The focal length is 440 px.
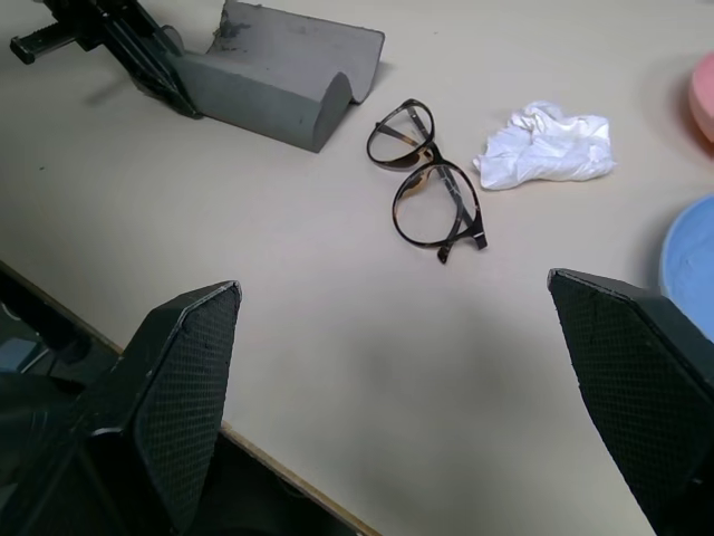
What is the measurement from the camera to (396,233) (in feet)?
0.81

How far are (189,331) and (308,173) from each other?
0.22m

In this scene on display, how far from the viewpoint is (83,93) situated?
1.070ft

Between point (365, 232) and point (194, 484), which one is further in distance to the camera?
point (365, 232)

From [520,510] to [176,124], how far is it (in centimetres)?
30.2

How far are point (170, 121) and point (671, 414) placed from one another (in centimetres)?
32.5

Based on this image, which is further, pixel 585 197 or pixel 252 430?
pixel 585 197

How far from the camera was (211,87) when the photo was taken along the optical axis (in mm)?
294

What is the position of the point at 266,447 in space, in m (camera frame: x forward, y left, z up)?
(0.181, 0.036, -0.074)

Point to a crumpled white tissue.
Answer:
(546, 144)

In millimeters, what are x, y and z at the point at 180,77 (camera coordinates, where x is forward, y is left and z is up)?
(300, 118, 131)

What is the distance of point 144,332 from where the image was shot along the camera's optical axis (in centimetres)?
7.0

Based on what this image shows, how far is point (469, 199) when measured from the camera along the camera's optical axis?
26.5 centimetres

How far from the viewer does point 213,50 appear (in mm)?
345

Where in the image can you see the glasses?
(430,190)

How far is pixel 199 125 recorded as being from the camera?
0.31 meters

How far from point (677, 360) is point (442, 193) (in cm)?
21.4

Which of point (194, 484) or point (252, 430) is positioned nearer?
point (194, 484)

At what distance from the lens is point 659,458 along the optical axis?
2.57 inches
